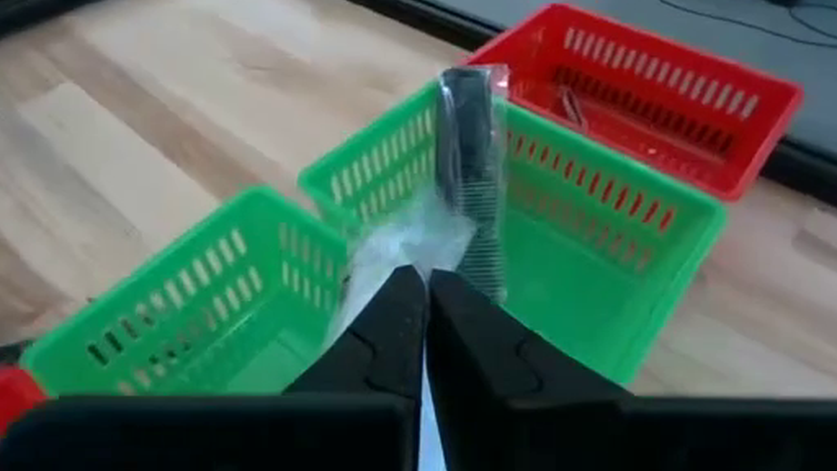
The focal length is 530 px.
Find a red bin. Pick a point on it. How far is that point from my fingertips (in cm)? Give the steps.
Where the fingertips would meet: pixel (425, 285), depth ≈ 10.9 cm
Red bin: pixel (690, 112), depth ≈ 32.0 cm
Ahead = object depth − fingertip depth = 32.0 − 10.9 = 21.1 cm
Right of the fingertips ≈ 18.2 cm
Down from the fingertips ≈ -6.9 cm
Straight-line distance = √(ahead² + right² + down²) = √(21.1² + 18.2² + (-6.9)²) = 28.7 cm
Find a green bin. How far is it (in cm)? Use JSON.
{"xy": [610, 228], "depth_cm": 26.2}
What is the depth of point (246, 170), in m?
0.326
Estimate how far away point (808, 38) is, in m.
2.107
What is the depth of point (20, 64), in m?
0.416
